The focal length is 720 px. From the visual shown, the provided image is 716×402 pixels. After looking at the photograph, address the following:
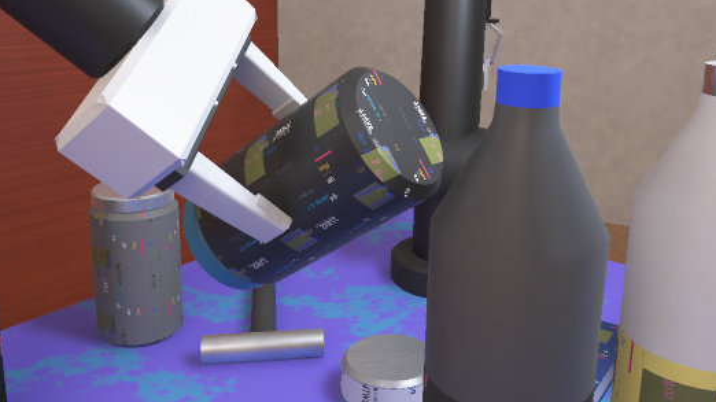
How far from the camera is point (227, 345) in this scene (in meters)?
0.668

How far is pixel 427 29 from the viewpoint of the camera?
2.574 feet

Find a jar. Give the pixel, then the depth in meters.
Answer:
(324, 179), 0.364 meters

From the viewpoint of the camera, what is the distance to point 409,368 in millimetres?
606

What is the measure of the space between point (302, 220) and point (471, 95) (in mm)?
444

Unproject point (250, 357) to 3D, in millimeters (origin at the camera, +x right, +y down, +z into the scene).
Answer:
(-97, 141, 671)

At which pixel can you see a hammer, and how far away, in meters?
(262,338), 0.674 meters

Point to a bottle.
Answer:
[705,301]

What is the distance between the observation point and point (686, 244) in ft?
1.196

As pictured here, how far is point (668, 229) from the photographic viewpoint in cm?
37.0

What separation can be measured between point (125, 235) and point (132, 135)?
368 millimetres

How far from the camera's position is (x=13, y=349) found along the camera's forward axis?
27.72 inches

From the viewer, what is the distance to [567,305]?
325 mm

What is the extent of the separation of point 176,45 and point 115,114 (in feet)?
0.196

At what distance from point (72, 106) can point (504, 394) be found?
2.645ft

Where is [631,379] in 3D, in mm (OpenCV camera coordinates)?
(156, 101, 410)

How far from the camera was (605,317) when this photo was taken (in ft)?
2.524
